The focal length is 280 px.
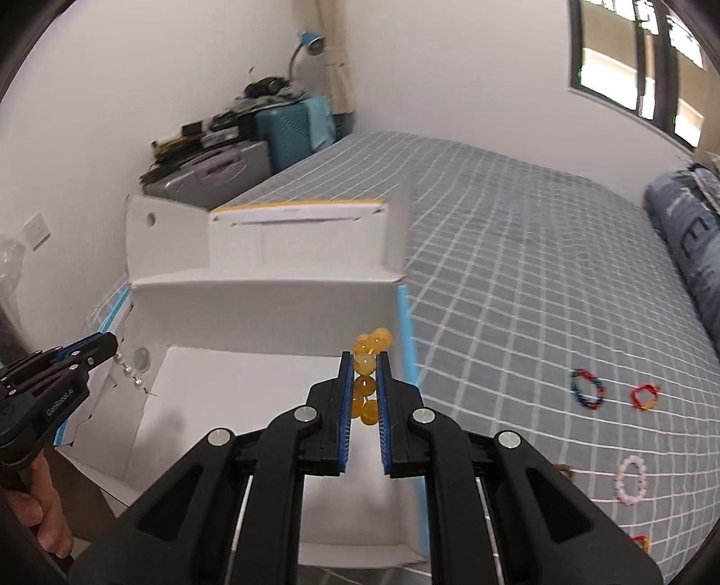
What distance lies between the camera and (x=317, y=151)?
41.88 inches

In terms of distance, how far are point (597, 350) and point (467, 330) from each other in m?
0.233

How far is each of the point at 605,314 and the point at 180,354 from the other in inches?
28.36

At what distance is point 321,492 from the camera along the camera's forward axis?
0.687 feet

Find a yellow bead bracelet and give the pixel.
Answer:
[366,382]

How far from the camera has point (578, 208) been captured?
703 mm

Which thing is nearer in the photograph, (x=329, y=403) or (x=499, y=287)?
(x=329, y=403)

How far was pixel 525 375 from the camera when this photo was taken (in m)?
0.301

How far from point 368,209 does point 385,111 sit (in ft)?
3.002

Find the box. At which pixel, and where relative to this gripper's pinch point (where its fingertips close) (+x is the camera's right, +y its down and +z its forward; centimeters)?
(270,306), offset (-10.2, -2.3, 14.6)

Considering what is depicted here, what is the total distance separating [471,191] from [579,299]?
491 millimetres

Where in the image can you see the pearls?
[130,373]

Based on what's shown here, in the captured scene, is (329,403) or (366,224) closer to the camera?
(329,403)

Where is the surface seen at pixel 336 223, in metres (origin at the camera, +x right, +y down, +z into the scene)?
(-0.054, -0.120, 0.466)

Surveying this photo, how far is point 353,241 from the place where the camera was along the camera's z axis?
471 mm

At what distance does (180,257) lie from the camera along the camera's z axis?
1.209 feet

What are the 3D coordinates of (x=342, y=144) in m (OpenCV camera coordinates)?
(-0.108, -0.625, 1.045)

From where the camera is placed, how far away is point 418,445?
0.213 feet

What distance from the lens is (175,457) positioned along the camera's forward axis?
21.3cm

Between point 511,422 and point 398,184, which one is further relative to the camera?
point 398,184
